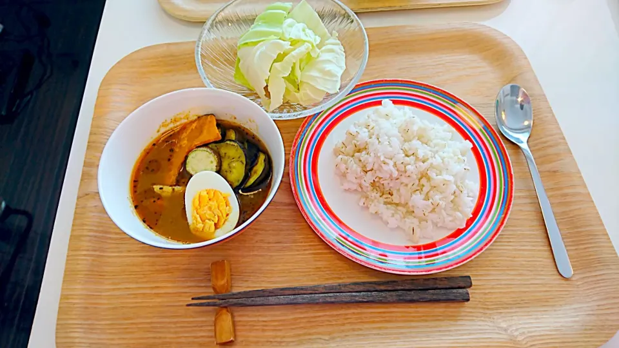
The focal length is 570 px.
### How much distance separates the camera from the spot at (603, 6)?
around 636 mm

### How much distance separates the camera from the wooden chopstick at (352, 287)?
around 442 mm

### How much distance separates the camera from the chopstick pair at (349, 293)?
around 439 mm

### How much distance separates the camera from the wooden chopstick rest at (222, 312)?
around 432 mm

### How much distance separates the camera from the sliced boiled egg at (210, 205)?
around 454 mm

